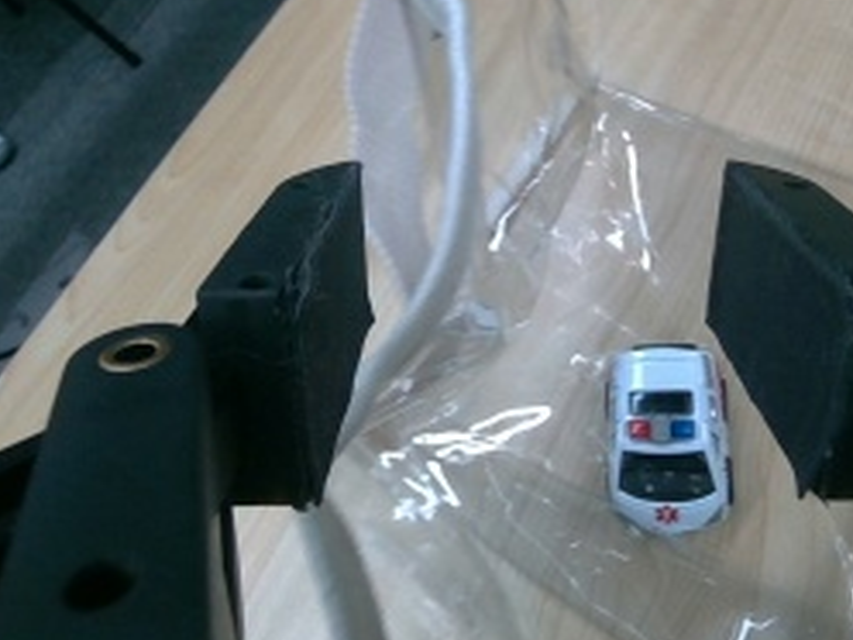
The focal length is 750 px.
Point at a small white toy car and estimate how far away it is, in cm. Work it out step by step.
Pixel: (668, 480)
Edge pixels: (664, 344), (672, 530)
Span in pixels = sqrt((672 - 664)^2 + (530 - 344)^2) = 186 px
Actual span: about 6.1 cm
Distance = focal length * actual span / span in pixels = 750 * 6.1 / 186 = 24.6 cm
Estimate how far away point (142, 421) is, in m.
0.06
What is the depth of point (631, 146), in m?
0.33
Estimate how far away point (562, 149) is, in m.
0.34
